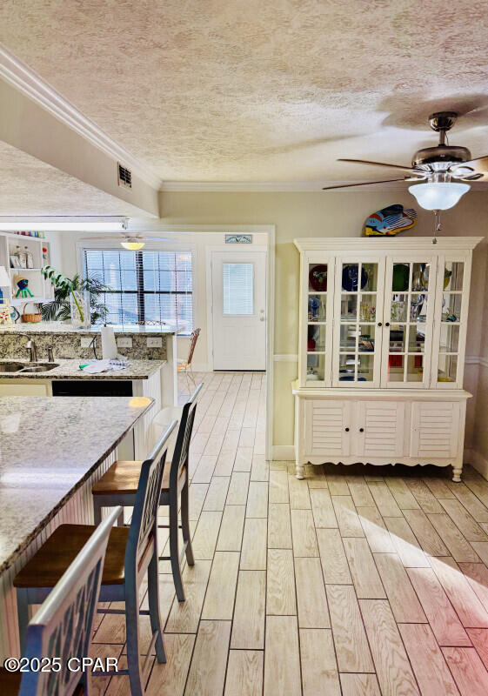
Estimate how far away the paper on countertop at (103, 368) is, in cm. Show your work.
Edges: (78, 367), (127, 367)
Actual size ≈ 37.9 cm
Size in pixels = 127 - 78 = 49 px
Focal length ≈ 480 px
Distance from the camera = focal length × actual size / size in pixels = 480 × 37.9 / 49 = 371.3 cm
